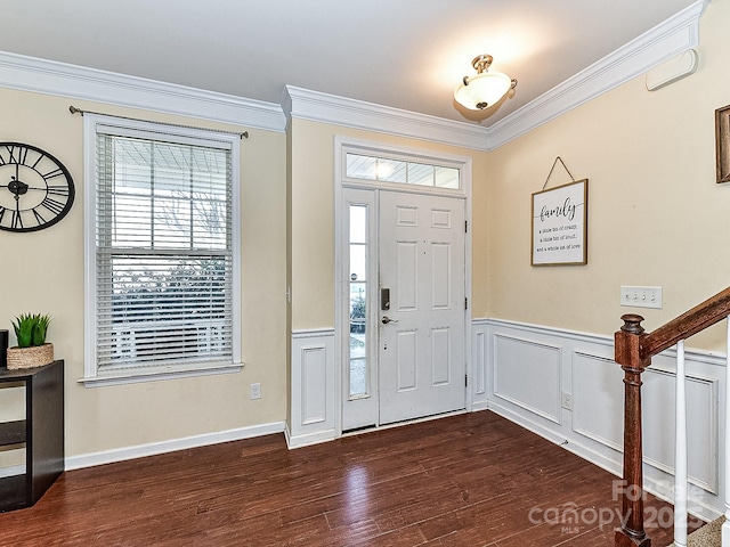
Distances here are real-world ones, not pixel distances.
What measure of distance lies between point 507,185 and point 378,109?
4.30ft

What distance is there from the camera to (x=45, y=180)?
2275 millimetres

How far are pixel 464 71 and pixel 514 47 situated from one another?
1.09ft

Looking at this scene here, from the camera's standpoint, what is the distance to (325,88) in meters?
2.56

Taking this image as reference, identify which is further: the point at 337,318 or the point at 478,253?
the point at 478,253

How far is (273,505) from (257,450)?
67cm

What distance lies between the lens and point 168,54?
2166 millimetres

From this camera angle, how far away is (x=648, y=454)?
2088mm

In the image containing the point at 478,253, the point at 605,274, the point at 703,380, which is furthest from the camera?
the point at 478,253

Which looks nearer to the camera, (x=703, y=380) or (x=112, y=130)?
(x=703, y=380)

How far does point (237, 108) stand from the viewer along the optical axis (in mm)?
2729

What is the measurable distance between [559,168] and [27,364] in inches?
147

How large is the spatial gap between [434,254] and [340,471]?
6.03 ft

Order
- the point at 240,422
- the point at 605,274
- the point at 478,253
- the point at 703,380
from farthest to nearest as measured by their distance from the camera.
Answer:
the point at 478,253 > the point at 240,422 > the point at 605,274 > the point at 703,380

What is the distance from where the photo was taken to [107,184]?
2.44 metres

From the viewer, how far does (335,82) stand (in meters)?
2.48

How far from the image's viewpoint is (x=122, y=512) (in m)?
1.91

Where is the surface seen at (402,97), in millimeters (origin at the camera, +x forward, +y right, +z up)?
(2682, 283, 1346)

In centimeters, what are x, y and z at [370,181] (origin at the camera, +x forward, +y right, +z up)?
(287, 4, 75)

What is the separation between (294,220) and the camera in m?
2.64

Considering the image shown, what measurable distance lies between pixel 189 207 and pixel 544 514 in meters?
2.99

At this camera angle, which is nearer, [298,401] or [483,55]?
[483,55]

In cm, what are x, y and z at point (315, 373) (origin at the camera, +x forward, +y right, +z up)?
(271, -38, -77)
